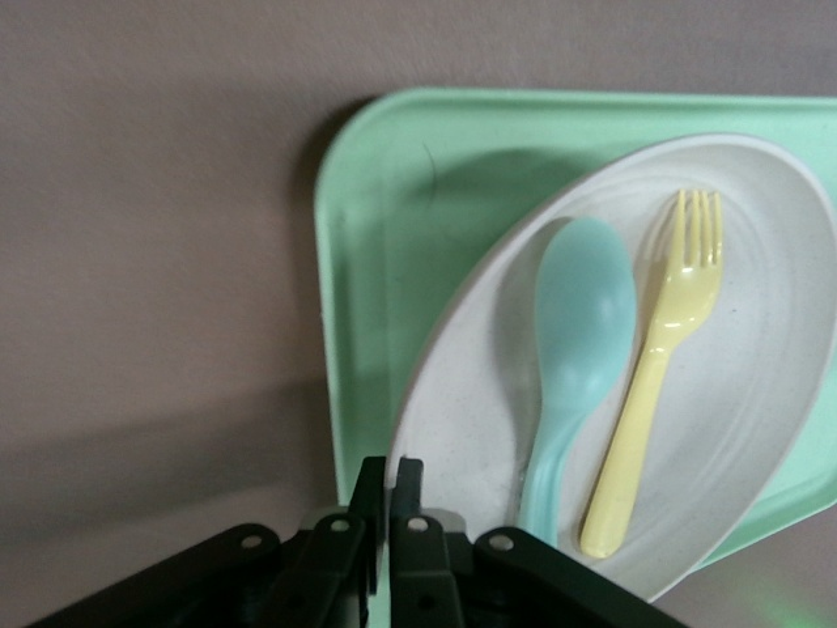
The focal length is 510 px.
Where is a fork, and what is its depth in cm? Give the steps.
Position in the image: (689, 288)
Opposite edges: (609, 555), (711, 196)
Size in pixels = sqrt((711 - 609)^2 + (555 - 196)^2) = 373 px
True size: about 15.5 cm
Distance from the camera = focal length * true size / size in pixels = 510 * 15.5 / 373 = 21.2 cm
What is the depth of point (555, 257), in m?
0.17
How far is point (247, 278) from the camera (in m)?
0.15
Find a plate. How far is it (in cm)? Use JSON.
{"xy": [742, 382], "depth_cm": 23.3}
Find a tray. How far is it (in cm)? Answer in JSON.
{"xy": [434, 170], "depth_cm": 16.1}
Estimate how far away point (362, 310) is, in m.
0.17
